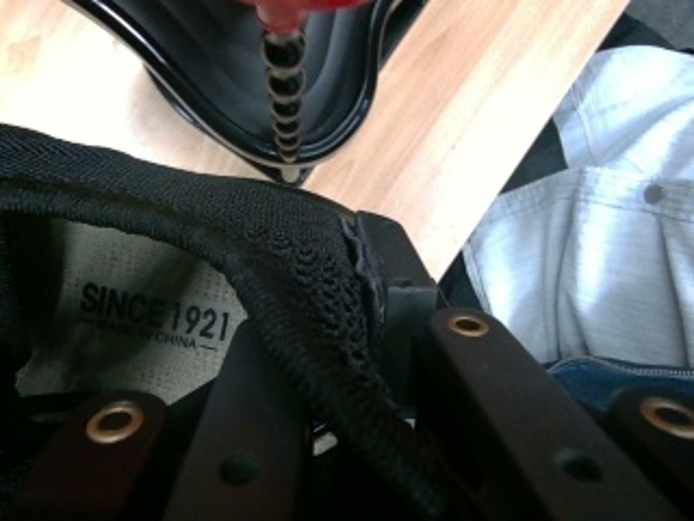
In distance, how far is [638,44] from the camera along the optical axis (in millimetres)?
536

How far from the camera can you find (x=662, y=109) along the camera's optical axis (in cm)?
49.5

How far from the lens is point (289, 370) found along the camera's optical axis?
7.1cm

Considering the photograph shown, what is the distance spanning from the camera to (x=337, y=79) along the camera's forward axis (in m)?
0.317

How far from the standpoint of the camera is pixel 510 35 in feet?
1.436

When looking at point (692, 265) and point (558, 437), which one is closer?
point (558, 437)

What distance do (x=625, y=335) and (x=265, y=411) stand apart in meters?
0.445

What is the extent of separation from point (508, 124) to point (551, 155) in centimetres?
10.9

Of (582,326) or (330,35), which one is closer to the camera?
(330,35)

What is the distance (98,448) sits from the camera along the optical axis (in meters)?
0.057

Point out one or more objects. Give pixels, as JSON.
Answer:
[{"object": "insole label", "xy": [152, 315]}]

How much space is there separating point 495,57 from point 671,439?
1.438ft

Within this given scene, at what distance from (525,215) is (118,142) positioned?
403 mm

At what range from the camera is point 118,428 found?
0.062 metres

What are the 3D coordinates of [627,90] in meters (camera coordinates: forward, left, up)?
(0.512, -0.291, 0.178)

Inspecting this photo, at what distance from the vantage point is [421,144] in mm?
429

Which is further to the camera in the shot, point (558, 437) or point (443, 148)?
point (443, 148)

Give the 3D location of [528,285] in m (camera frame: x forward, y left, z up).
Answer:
(0.493, -0.182, -0.025)
